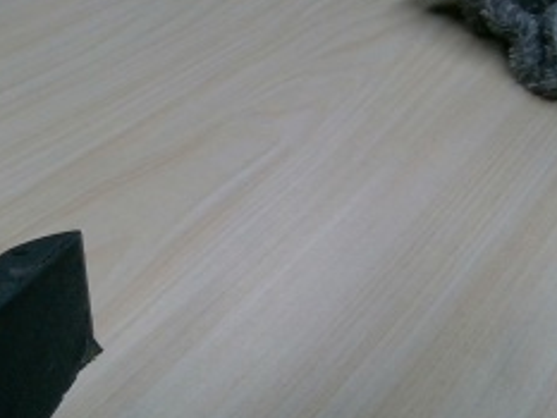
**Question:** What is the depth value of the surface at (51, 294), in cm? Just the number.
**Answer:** 8

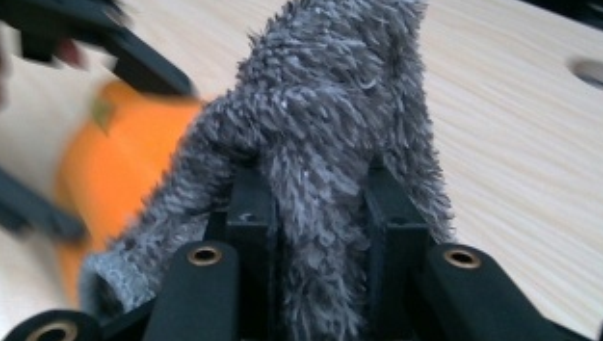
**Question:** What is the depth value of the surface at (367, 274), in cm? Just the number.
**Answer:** 8

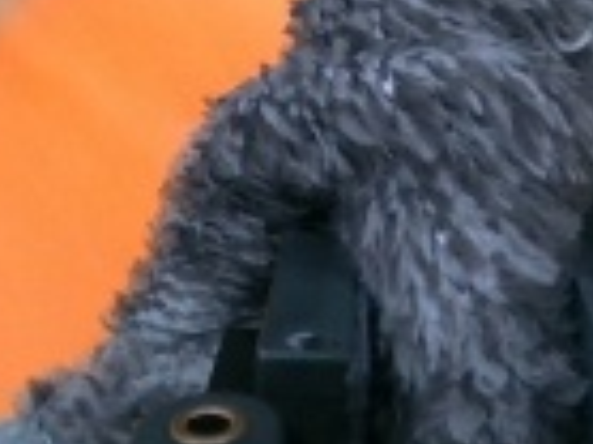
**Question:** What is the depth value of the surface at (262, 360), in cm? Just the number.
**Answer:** 7

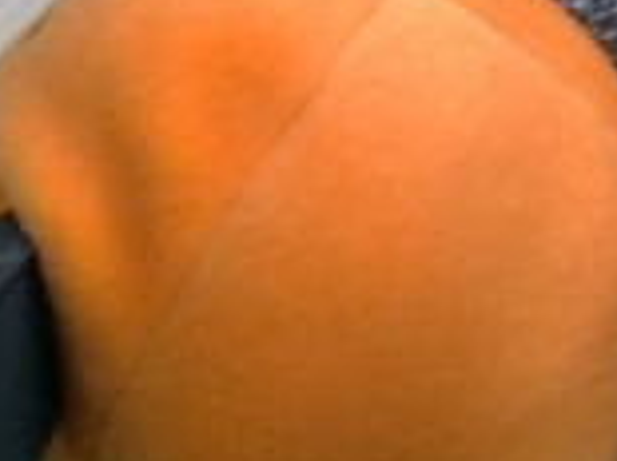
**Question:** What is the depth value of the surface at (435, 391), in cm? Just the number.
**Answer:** 8

